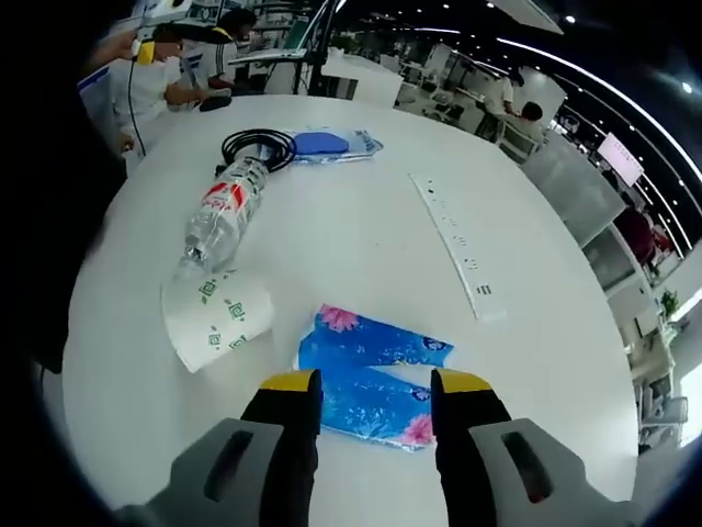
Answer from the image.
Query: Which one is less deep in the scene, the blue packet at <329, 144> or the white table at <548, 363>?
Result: Going with the white table.
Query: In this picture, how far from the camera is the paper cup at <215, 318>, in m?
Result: Maybe 0.130 meters.
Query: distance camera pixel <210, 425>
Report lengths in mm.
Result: Estimated at 127 millimeters.
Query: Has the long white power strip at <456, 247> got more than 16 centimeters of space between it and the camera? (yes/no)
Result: yes
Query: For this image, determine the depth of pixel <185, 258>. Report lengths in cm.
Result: It's roughly 16.3 centimeters from the lens.
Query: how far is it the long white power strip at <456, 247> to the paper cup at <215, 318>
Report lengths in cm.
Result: Estimated: 31.1 centimeters.
